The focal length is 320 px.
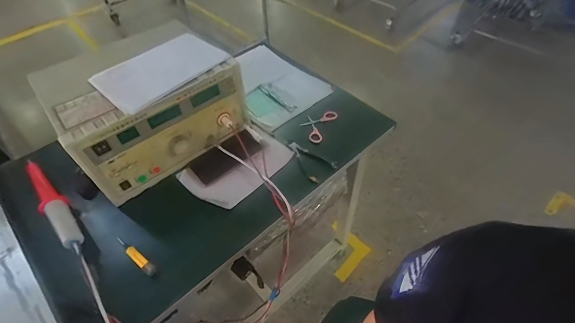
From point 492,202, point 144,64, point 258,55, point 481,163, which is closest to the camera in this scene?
point 144,64

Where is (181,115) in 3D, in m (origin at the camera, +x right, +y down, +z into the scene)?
(-0.200, -0.087, 0.604)

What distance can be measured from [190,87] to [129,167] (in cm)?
18.6

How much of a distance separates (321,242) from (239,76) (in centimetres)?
93.5

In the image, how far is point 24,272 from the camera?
50.9cm

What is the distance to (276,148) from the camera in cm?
71.2

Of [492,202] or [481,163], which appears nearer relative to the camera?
[481,163]

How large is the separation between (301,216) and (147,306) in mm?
397

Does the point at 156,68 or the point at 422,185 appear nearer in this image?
the point at 156,68

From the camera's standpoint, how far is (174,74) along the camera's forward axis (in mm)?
637

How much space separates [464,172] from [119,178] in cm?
157.5

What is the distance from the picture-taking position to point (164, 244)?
75.7 cm

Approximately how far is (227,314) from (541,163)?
58.27 inches

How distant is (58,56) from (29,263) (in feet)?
7.685

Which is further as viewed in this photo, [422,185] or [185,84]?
[422,185]

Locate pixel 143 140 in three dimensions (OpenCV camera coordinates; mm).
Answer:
(-261, -39, 583)

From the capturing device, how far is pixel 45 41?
2236 millimetres

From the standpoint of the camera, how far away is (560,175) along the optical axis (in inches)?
54.32

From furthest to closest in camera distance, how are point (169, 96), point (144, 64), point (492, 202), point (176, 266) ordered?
point (492, 202) > point (176, 266) > point (144, 64) > point (169, 96)

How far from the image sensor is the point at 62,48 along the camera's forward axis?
2.274 m

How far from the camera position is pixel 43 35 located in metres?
2.211

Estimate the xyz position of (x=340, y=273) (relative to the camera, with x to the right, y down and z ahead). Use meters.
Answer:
(0.219, 0.465, 1.317)

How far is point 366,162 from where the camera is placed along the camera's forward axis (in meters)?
1.818
